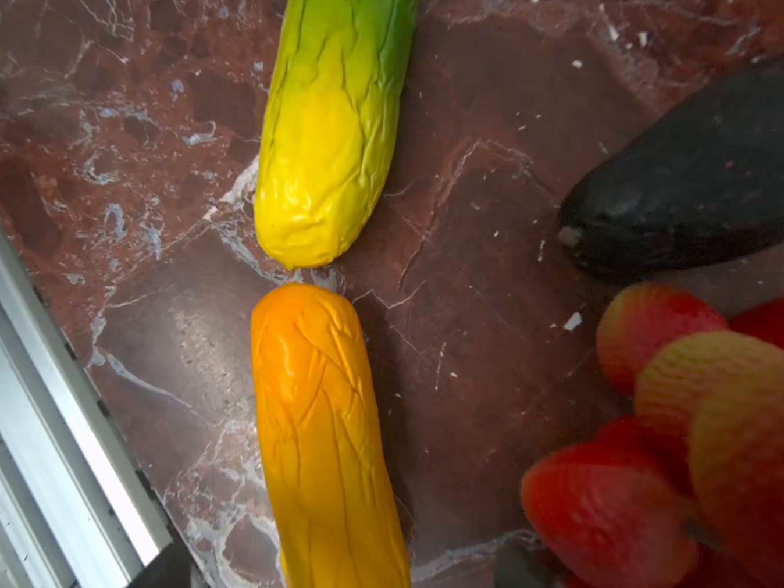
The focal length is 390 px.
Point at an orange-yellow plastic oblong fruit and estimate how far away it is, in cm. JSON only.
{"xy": [347, 570], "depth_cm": 12.3}
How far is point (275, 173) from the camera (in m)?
0.13
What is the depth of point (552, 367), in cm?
15.4
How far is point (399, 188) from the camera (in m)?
0.17
